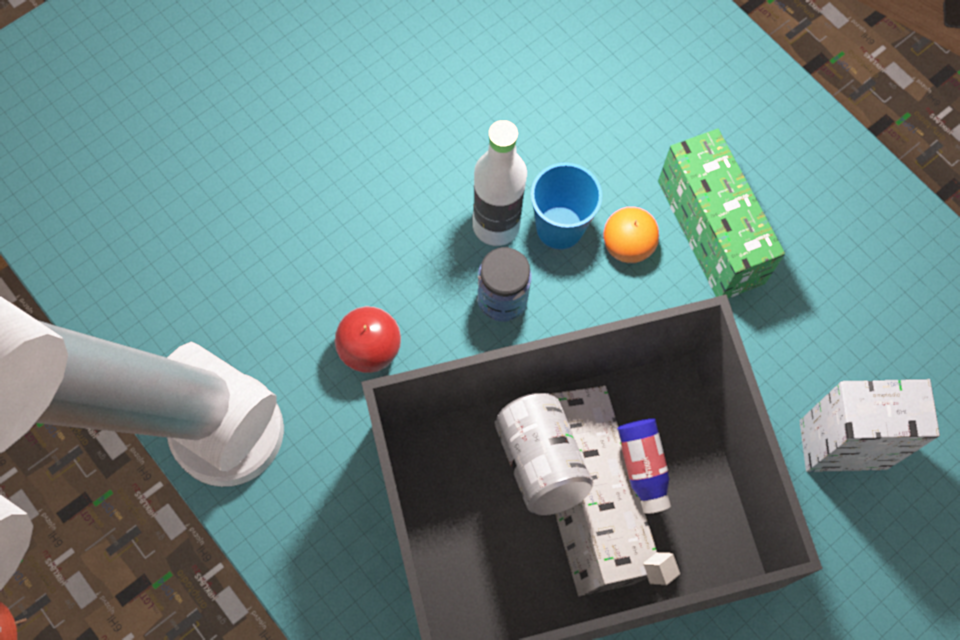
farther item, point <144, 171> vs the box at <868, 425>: point <144, 171>
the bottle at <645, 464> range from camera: 1.24 m
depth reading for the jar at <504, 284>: 1.32 m
